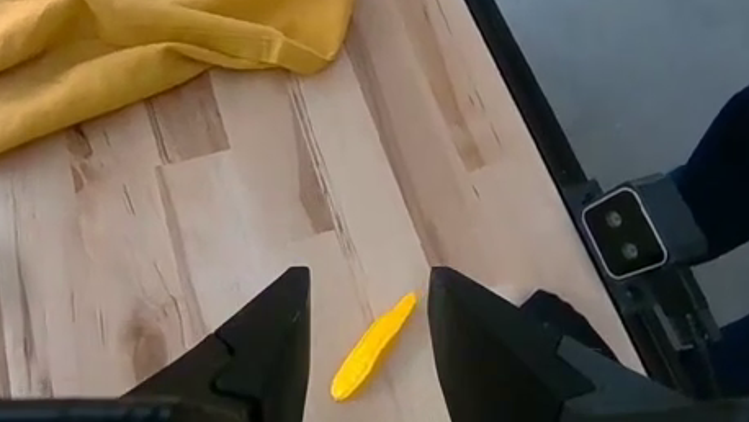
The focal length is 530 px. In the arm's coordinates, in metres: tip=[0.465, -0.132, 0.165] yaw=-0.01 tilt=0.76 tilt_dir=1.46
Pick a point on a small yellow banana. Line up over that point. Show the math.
Small yellow banana: at (357, 367)
Spot straight below the gripper: (322, 377)
Offset right in the picture ≈ 0.016 m
Offset up in the picture ≈ 0.003 m
Picture right, in the arm's axes = (cos(yaw), sin(yaw)) = (cos(-0.01), sin(-0.01)) = (1.000, -0.010)
Picture up, in the arm's axes = (-sin(yaw), cos(yaw)) = (0.010, 1.000)
Move = offset right * picture right + offset up * picture up = 0.016 * (1.000, -0.010) + 0.003 * (0.010, 1.000) = (0.016, 0.003) m
New position = tip + move = (0.465, -0.132) + (0.016, 0.003) = (0.481, -0.129) m
Length of the move = sqrt(0.016^2 + 0.003^2) = 0.016 m
Already lined up (within 0.02 m)? 0.016 < 0.02, so yes
